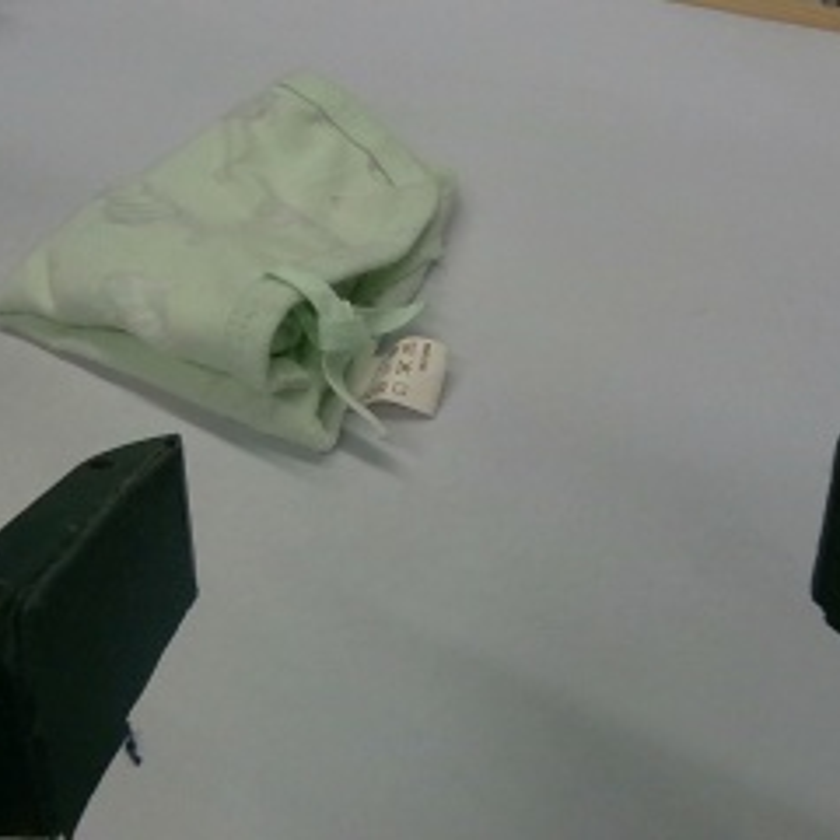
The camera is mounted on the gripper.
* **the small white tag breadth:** 1.7 cm
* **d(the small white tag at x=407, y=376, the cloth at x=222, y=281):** 5.0 cm
